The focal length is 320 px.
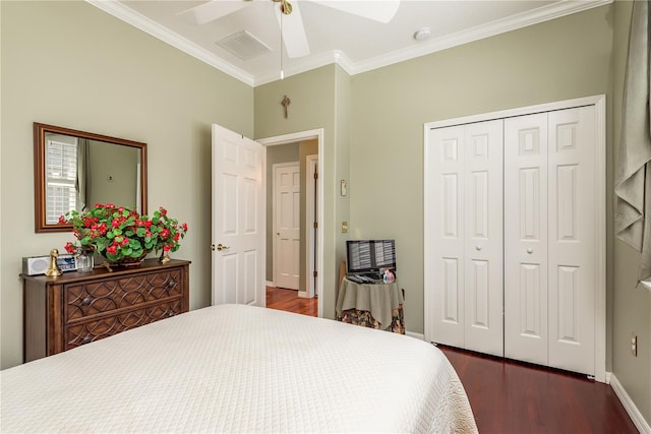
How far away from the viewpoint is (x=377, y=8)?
1.78m

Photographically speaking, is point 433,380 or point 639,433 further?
point 639,433

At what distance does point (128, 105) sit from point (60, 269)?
1357 mm

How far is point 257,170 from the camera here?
139 inches

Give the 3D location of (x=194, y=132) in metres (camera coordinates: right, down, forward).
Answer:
(-1.28, -0.82, 3.10)

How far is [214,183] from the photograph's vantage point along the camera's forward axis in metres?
2.91

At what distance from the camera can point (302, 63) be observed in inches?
131

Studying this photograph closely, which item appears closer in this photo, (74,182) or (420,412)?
(420,412)

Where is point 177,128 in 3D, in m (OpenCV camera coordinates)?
(-1.37, -0.82, 2.93)

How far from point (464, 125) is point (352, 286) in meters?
1.75

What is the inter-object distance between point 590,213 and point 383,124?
1.87m

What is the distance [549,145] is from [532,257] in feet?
2.94

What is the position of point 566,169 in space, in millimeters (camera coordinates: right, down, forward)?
(1852, -368, 2441)

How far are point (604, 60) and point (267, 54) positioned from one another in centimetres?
280

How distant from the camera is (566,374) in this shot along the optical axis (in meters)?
2.43

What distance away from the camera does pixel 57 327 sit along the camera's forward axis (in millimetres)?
1794

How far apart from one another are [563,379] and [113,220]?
341cm

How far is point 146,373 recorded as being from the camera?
41.1 inches

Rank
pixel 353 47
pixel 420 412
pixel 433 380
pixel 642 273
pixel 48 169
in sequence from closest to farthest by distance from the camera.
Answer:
pixel 420 412 → pixel 433 380 → pixel 642 273 → pixel 48 169 → pixel 353 47

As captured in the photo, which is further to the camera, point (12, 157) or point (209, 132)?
point (209, 132)

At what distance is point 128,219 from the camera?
2178 millimetres

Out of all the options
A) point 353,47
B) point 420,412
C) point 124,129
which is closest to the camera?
point 420,412

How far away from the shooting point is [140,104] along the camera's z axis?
8.67 ft
